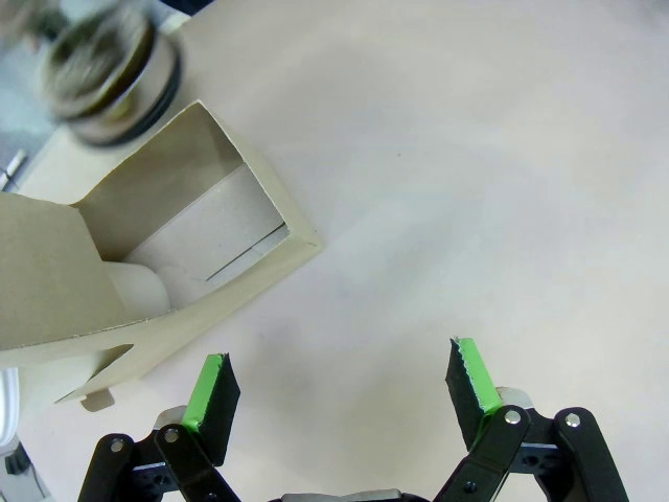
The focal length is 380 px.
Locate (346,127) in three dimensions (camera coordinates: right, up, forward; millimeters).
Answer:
(8, 90, 252)

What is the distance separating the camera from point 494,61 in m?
0.241

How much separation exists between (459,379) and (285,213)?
122mm

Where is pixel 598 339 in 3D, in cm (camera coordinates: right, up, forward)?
(18.2, -5.7, 21.2)

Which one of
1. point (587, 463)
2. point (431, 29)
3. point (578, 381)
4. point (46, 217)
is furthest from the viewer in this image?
point (431, 29)

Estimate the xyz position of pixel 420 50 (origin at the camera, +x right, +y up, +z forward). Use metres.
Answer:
(0.065, 0.154, 0.250)

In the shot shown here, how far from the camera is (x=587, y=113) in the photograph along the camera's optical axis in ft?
0.744

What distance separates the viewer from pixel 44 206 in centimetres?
15.1

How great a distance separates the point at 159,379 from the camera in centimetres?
25.4

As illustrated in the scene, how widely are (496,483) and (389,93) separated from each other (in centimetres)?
24.6

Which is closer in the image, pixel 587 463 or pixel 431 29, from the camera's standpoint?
pixel 587 463

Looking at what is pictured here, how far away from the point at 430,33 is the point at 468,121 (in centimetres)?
8.1

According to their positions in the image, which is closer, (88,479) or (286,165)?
(88,479)

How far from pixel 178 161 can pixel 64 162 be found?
0.624 feet

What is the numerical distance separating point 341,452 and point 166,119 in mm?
283

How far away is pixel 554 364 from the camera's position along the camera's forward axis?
21.6cm

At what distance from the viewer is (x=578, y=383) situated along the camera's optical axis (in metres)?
0.211

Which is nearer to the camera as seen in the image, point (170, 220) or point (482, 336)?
point (482, 336)

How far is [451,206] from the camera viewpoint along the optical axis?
0.237 meters

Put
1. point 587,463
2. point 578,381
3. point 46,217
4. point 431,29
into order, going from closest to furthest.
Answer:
point 587,463
point 46,217
point 578,381
point 431,29

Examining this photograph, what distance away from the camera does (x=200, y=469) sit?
0.256 feet

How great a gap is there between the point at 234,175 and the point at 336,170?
0.073 meters

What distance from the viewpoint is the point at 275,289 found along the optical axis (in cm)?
24.8
